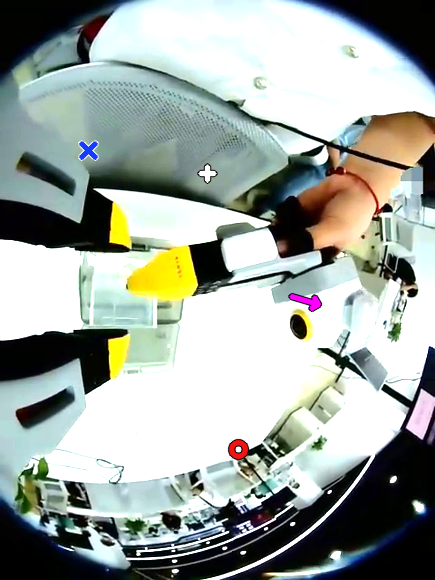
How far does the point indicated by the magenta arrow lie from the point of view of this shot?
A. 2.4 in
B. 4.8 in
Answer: B
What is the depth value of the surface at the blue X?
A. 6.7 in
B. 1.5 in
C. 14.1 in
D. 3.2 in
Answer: A
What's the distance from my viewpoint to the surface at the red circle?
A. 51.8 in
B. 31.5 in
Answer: B
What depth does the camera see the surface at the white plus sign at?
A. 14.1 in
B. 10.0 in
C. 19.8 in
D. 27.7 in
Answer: B
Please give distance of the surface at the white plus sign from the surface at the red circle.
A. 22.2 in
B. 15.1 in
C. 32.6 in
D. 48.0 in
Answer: D
